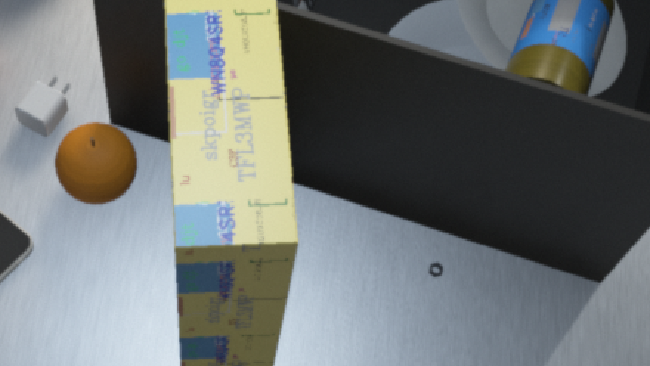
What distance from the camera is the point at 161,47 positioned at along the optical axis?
0.76 metres

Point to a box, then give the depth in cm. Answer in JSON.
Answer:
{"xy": [228, 176], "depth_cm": 54.7}

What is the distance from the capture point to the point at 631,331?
0.85 meters

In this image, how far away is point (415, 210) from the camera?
2.803 feet

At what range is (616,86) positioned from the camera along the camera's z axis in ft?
3.10

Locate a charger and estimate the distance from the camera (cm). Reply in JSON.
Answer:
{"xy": [43, 108], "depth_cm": 85.5}

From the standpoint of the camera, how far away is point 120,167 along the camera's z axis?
0.81 metres
